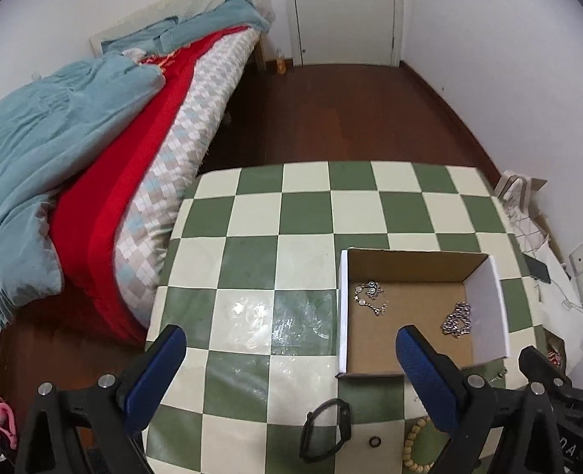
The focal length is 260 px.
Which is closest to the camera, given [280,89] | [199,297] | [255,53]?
[199,297]

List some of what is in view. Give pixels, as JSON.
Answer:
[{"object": "chain", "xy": [458, 320]}, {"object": "bracelet", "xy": [371, 296]}, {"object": "black watch band", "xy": [326, 430]}, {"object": "door", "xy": [344, 15]}]

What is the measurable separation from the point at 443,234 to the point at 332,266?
17.8 cm

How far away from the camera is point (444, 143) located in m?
1.148

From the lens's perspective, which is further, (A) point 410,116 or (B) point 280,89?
(B) point 280,89

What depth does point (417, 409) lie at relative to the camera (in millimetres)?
212

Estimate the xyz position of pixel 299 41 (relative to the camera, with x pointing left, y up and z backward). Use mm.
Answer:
(-71, 1630, -1670)

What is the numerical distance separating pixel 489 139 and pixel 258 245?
128.4 cm

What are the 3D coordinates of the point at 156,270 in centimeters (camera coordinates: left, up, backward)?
(21.3, -5.1, -36.3)

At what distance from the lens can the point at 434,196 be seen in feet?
1.219

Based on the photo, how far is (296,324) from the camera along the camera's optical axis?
0.937 feet

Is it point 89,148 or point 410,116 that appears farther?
point 410,116

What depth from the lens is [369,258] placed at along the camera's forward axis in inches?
10.27

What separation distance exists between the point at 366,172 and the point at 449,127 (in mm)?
1305

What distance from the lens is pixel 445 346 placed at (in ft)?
0.807

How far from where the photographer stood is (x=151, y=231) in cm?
39.1

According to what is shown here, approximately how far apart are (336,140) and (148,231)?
1.034 metres

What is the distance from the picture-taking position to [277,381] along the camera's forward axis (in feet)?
0.821
